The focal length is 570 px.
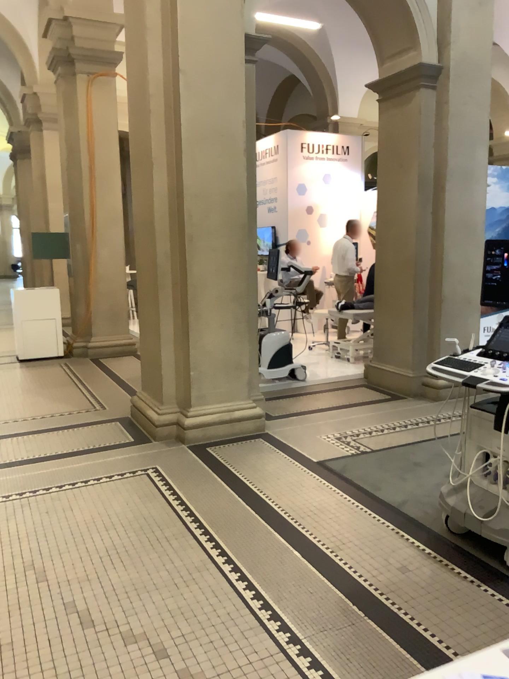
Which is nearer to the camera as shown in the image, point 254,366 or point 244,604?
point 244,604

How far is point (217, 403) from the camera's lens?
185 inches

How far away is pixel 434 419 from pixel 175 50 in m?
3.63

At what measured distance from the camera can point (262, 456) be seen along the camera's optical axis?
4176 millimetres

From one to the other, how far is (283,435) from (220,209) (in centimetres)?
187

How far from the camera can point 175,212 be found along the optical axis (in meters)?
4.33

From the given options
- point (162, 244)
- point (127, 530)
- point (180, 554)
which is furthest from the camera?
point (162, 244)

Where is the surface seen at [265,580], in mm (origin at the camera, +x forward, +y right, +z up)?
(2635, 44, -1130)

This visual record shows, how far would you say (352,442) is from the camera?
4.42 meters

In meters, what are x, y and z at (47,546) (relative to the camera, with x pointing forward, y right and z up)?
(2.97, -1.09, -1.09)

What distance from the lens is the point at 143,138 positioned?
14.9ft

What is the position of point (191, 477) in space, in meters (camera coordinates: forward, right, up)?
(3.82, -0.44, -0.94)

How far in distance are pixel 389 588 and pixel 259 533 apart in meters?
0.79

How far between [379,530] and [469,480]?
1.81 feet

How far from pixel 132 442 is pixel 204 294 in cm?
130

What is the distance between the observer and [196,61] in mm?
4227

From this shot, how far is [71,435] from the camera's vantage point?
15.2 feet

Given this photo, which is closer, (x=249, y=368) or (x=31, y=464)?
(x=31, y=464)

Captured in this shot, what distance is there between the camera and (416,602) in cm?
245

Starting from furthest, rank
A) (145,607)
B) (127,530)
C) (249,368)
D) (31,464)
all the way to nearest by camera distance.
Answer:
(249,368), (31,464), (127,530), (145,607)

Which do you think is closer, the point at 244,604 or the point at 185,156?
the point at 244,604

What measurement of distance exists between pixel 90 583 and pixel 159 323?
2447 mm

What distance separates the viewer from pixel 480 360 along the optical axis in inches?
109
